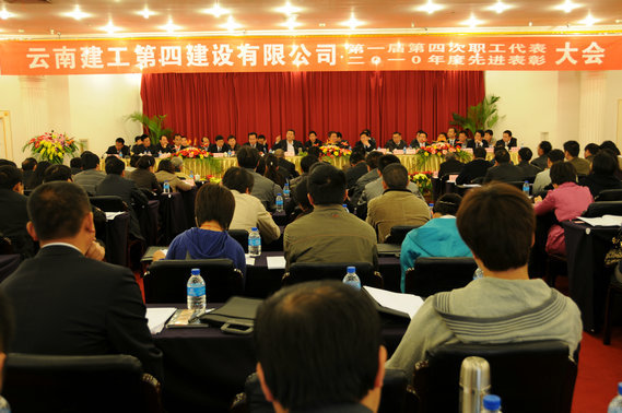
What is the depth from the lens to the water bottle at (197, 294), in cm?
250.0
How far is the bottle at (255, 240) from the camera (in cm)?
380.0
